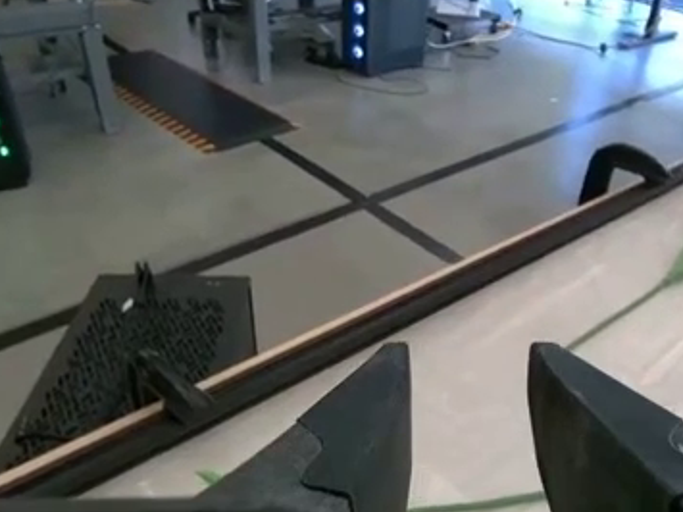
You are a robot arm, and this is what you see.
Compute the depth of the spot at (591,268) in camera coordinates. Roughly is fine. Around 2 ft
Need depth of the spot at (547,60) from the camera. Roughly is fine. Around 13 ft
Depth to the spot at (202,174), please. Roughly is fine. Around 9 ft
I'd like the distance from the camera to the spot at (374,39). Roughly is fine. Around 11 ft
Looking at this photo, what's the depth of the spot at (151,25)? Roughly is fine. Around 14 ft
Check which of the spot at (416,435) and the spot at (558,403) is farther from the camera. The spot at (416,435)
